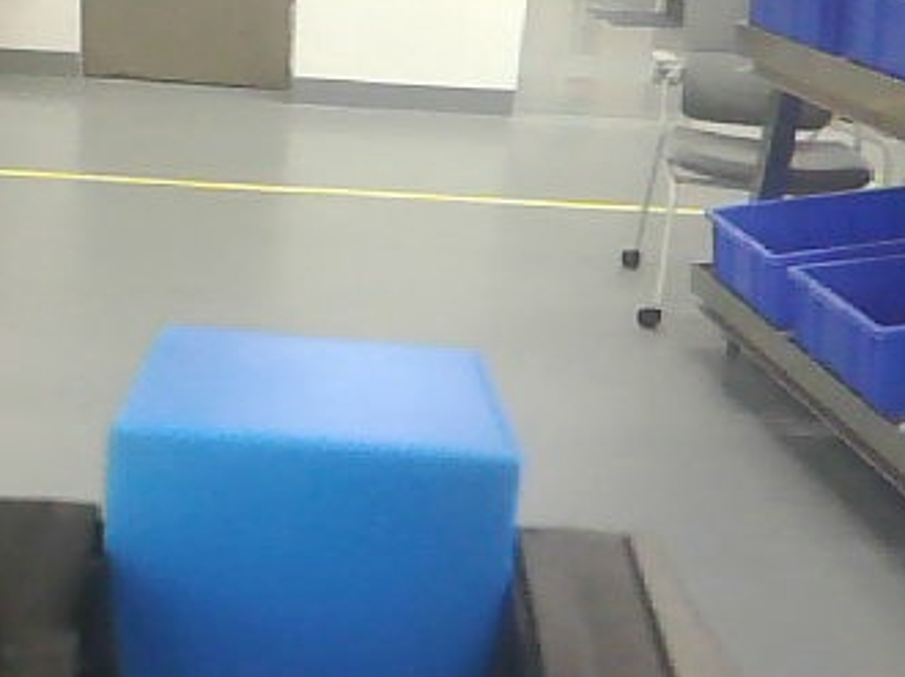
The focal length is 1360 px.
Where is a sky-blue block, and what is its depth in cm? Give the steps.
Location: (314, 491)
Edge pixels: (110, 558), (506, 589)
Size in the image = √((506 - 110)² + (589 - 558)²) = 397 px
True size ≈ 3.1 cm
Distance from the camera = focal length · true size / size in the image = 1360 · 3.1 / 397 = 10.6 cm
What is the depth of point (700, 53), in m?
3.343
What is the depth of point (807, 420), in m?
2.757
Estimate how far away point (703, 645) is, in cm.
9.8
